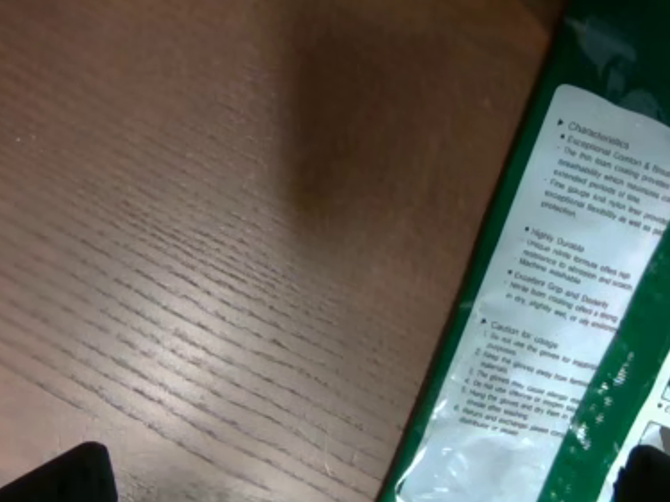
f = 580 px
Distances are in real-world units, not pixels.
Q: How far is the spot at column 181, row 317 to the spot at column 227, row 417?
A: 40 millimeters.
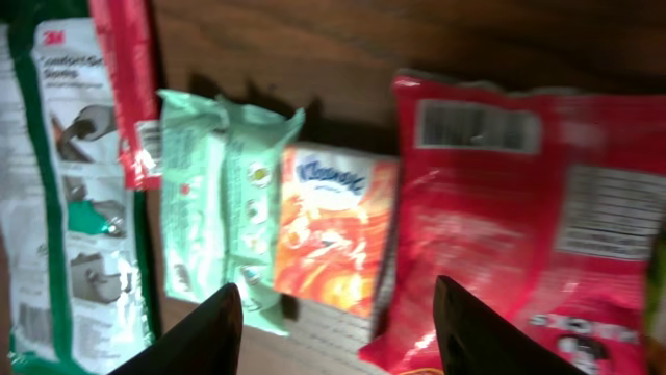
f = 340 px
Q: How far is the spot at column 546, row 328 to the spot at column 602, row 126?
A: 76 millimeters.
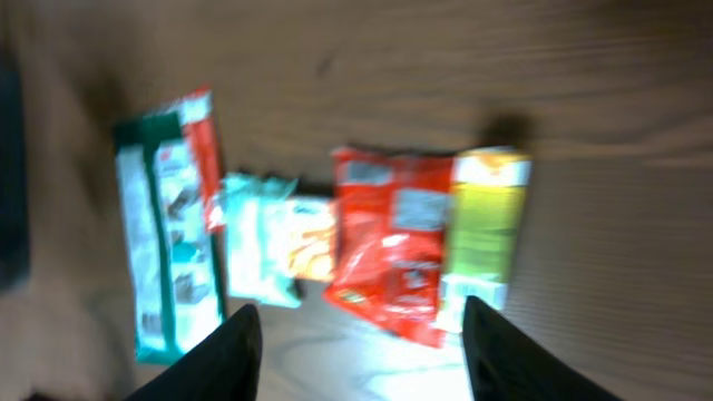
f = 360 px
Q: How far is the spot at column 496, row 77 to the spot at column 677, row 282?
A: 198 millimeters.
